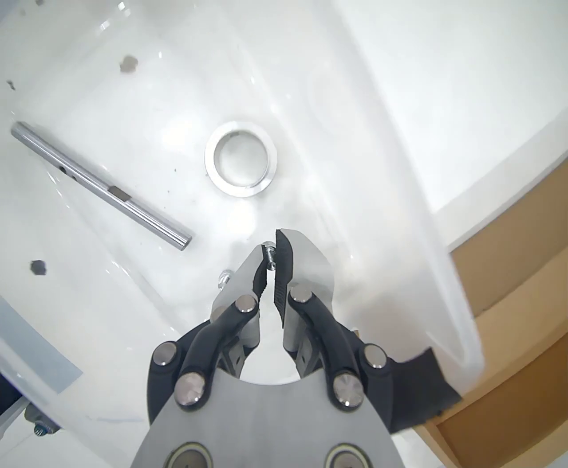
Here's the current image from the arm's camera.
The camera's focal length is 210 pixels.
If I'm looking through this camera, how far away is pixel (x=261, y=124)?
That's 16.2 centimeters.
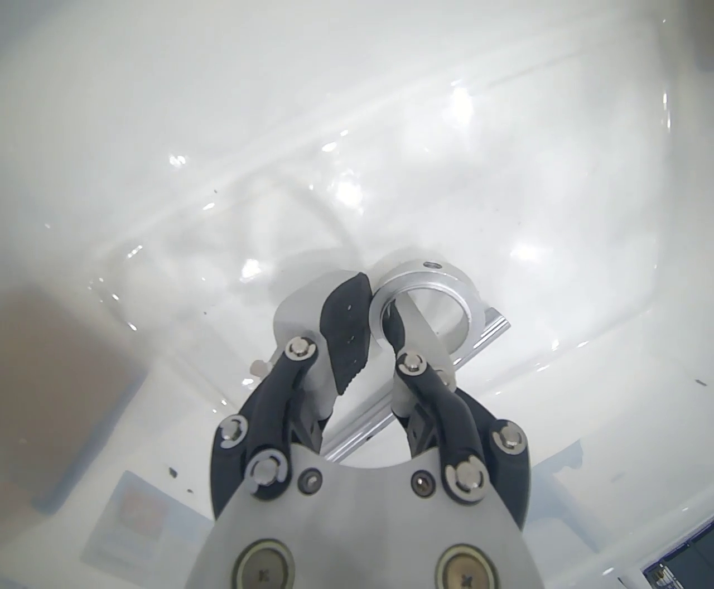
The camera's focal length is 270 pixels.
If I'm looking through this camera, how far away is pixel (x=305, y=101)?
That's 9.5 centimeters.
